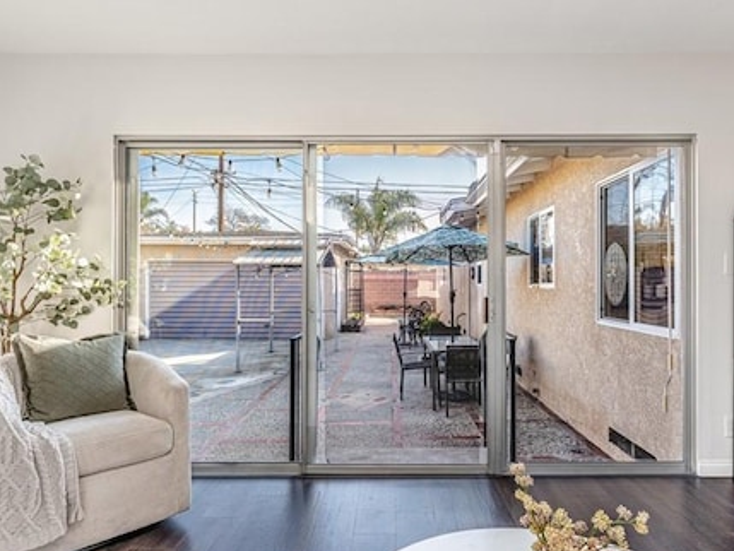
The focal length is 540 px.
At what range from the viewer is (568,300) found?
361cm

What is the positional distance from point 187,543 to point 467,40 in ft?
10.3

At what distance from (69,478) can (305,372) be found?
4.78ft

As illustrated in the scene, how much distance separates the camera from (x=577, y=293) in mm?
3606

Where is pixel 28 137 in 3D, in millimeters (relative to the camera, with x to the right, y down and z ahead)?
(-2183, -890, 3636)

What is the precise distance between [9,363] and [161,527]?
1149 millimetres

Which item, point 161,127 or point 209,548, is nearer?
point 209,548

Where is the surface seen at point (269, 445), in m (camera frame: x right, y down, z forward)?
(-0.64, 1.13, 3.61)

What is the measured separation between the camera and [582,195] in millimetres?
3562

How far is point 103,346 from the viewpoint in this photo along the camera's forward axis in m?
3.08

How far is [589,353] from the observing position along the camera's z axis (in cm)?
360

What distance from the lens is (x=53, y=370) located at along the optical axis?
288 centimetres

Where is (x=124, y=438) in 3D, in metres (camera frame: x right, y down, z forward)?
(-1.16, 0.79, 2.66)

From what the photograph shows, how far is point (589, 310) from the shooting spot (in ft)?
11.8

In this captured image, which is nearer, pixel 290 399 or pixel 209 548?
pixel 209 548

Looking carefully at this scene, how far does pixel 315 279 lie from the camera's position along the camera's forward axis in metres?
3.60

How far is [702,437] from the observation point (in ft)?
10.9

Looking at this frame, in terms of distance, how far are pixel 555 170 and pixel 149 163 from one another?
2702 mm

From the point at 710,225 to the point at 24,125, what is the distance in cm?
445

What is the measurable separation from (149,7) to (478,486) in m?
3.29
